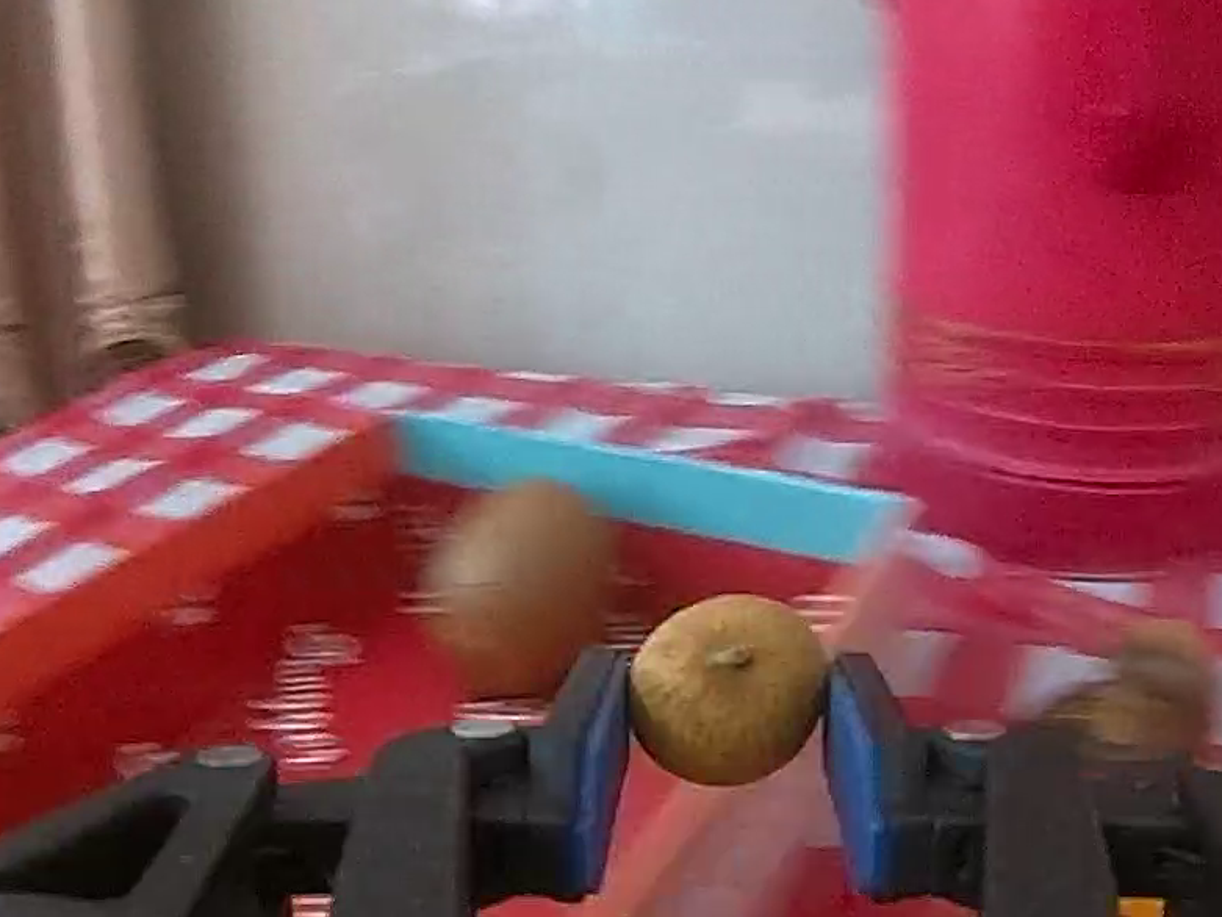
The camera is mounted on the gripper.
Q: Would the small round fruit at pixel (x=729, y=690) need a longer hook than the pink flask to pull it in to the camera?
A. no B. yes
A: A. no
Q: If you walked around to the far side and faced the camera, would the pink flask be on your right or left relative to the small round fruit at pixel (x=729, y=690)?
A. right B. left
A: B. left
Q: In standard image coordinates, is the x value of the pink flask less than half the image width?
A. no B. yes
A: A. no
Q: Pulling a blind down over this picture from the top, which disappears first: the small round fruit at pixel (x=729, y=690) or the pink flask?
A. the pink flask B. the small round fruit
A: A. the pink flask
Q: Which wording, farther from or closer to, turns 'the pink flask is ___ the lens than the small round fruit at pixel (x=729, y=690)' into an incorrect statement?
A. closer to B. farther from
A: A. closer to
